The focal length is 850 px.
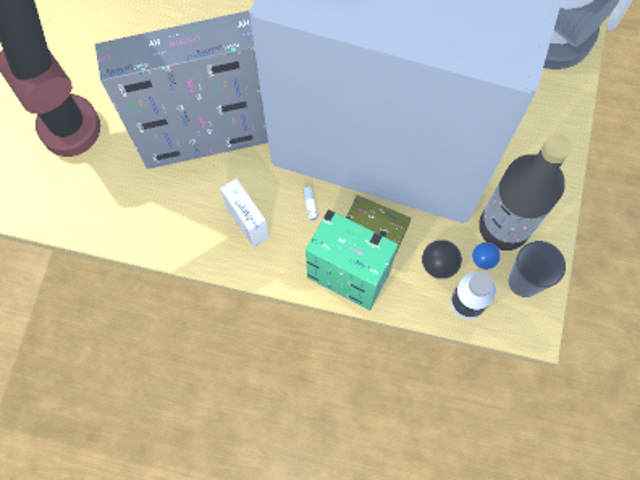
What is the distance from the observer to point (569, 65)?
1.34m

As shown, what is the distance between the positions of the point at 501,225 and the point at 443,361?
95.3cm

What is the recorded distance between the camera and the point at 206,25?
3.416 feet

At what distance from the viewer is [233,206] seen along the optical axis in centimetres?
118.9

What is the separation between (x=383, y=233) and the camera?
4.075 ft

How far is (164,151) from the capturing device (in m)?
1.25

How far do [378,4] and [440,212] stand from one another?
1.434 feet

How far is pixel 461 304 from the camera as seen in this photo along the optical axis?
1.18 meters

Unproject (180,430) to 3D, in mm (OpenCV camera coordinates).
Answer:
(-335, 456, 2029)

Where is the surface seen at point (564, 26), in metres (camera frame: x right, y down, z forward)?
(0.356, -0.311, 1.246)

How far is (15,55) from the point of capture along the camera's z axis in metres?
1.06

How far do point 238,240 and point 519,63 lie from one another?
54.2cm

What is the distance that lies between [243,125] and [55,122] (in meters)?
0.28

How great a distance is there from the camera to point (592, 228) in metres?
2.17

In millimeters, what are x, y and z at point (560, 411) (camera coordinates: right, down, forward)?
(562, 401, 2045)

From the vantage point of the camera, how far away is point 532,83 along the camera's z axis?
0.87 metres
